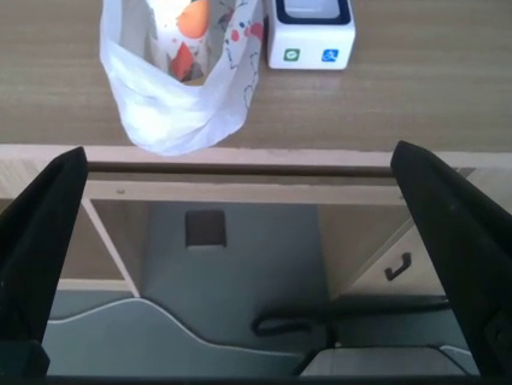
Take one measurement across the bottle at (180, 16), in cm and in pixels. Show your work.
Physical size ≈ 5.7 cm
Edges: (152, 18), (210, 15)
Size in pixels = √((210 − 152)² + (18 − 15)²) = 58 px
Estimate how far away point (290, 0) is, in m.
0.462
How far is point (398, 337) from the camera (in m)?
0.992
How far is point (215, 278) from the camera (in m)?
1.071
